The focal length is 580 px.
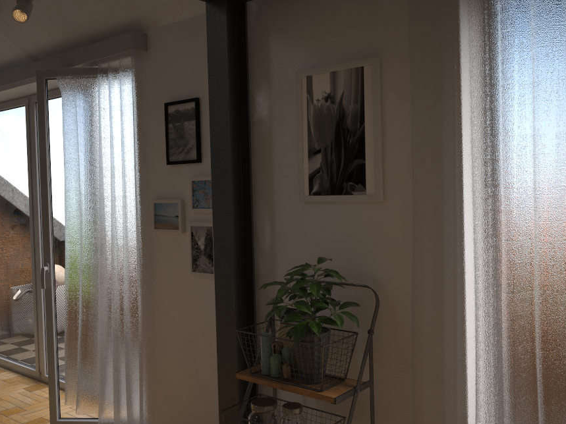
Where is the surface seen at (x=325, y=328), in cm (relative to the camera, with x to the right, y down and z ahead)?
(17, 46, 231)

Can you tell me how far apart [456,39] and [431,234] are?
71 centimetres

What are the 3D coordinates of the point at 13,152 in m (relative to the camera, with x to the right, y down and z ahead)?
(-2.22, -0.49, 4.82)

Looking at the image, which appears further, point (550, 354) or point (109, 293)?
point (109, 293)

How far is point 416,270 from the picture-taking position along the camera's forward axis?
7.20 ft

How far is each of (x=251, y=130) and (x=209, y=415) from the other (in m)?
1.50

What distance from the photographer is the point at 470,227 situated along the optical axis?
83.0 inches

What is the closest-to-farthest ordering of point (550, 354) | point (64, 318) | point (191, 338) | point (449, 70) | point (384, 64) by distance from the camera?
point (550, 354), point (449, 70), point (384, 64), point (191, 338), point (64, 318)

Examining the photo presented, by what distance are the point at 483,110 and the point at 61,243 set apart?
8.89ft

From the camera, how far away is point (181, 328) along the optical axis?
125 inches

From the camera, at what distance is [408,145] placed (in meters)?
2.26

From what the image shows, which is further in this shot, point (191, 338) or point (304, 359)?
point (191, 338)

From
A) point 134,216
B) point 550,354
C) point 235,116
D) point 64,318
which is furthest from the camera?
point 64,318

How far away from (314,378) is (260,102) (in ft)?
4.17

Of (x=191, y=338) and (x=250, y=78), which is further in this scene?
(x=191, y=338)

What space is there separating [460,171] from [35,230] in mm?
3607

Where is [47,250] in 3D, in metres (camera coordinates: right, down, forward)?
(-1.46, 0.24, 3.64)

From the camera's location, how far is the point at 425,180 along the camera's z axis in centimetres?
217

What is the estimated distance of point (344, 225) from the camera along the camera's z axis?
2.47 metres

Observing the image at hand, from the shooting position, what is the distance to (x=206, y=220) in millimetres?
3009

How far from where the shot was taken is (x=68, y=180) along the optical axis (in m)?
3.57

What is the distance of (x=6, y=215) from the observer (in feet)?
16.3

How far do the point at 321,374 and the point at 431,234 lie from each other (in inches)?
26.0
